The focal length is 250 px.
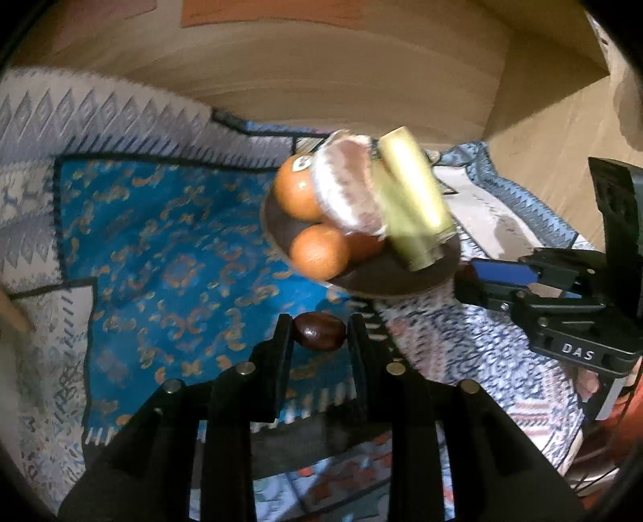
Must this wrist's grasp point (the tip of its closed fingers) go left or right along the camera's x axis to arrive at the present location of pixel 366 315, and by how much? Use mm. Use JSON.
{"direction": "right", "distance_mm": 33}

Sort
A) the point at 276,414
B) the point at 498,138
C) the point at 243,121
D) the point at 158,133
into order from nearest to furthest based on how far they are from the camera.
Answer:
the point at 276,414 < the point at 158,133 < the point at 243,121 < the point at 498,138

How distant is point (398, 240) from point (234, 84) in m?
0.247

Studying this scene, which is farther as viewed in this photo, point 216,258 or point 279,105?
point 279,105

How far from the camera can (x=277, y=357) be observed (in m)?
0.087

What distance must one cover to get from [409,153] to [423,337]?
0.155m

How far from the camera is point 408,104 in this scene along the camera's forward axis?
0.304 meters

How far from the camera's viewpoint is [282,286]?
7.26 inches

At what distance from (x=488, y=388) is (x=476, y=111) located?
457mm

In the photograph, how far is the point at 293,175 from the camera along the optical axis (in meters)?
0.195

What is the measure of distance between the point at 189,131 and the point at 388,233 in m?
0.190

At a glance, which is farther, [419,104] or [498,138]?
[498,138]

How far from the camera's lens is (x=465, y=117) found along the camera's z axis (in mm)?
342

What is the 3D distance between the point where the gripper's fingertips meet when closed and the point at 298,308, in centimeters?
4.8

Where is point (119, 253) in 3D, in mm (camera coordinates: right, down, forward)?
(-176, -6, 162)

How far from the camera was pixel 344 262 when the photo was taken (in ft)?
0.517

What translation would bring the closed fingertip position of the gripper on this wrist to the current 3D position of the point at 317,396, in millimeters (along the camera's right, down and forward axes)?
(-2, 47, 1)

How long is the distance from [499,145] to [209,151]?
1.612 feet

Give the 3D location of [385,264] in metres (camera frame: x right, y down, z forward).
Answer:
(0.054, 0.004, 0.204)

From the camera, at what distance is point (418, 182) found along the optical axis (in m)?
0.199

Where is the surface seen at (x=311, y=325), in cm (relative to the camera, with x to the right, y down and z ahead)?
(-0.5, 3.2, 11.6)

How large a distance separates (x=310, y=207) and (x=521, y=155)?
1.371 ft

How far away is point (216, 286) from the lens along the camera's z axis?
17.5 centimetres

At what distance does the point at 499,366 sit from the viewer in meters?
0.145

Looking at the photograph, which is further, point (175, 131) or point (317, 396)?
point (175, 131)

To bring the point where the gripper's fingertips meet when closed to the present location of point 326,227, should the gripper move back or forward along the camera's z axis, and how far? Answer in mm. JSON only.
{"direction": "forward", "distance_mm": 29}

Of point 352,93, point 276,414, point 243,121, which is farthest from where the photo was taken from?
point 352,93
